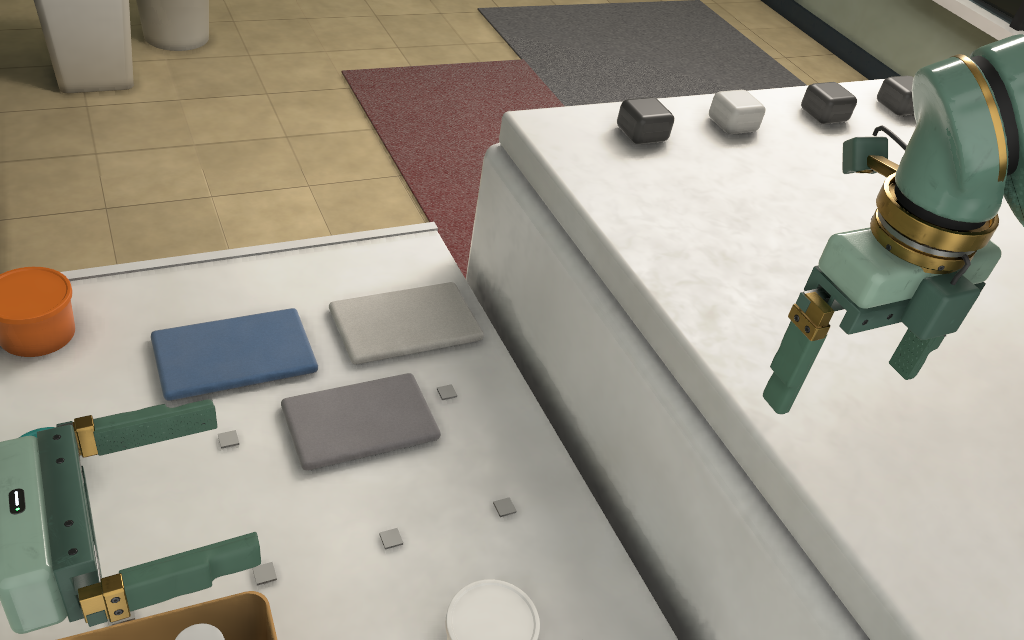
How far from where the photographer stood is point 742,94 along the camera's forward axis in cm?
149.1

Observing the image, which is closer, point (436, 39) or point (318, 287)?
point (318, 287)

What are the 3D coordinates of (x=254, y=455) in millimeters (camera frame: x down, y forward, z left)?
(184, 1218, 349)

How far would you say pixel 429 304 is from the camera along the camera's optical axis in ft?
4.834

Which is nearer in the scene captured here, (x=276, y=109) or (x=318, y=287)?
(x=318, y=287)

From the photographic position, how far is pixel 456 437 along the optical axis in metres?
1.295

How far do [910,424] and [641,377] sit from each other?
0.317 m

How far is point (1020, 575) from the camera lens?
0.891m

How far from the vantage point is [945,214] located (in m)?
0.520

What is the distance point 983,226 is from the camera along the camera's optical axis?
542mm

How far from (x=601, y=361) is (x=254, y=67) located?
9.783ft

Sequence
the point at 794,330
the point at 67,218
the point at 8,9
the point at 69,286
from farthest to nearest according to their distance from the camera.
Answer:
the point at 8,9 > the point at 67,218 > the point at 69,286 > the point at 794,330

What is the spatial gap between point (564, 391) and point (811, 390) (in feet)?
1.341

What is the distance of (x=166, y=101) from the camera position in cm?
343.6

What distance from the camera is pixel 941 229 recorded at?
52.3cm

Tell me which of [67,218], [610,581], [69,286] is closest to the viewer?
[610,581]

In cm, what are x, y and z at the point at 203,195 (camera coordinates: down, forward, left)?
(-42.0, 303.3, 104.1)

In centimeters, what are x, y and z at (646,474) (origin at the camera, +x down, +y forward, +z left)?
(20.1, 117.2, -17.5)

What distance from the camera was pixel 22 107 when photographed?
10.703 ft

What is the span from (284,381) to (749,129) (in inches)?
33.42

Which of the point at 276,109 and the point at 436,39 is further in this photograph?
the point at 436,39

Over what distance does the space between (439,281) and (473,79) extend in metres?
2.556

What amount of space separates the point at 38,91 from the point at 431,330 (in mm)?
2677
